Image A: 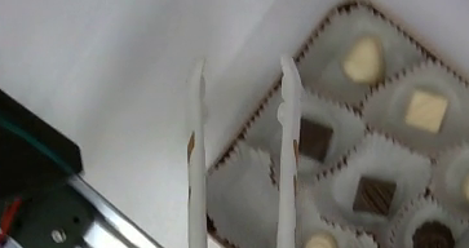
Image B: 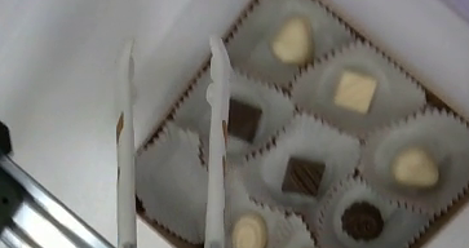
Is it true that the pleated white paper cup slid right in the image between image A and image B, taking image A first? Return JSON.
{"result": "no"}
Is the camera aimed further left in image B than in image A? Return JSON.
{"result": "no"}
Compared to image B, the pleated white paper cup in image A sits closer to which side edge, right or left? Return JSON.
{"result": "right"}
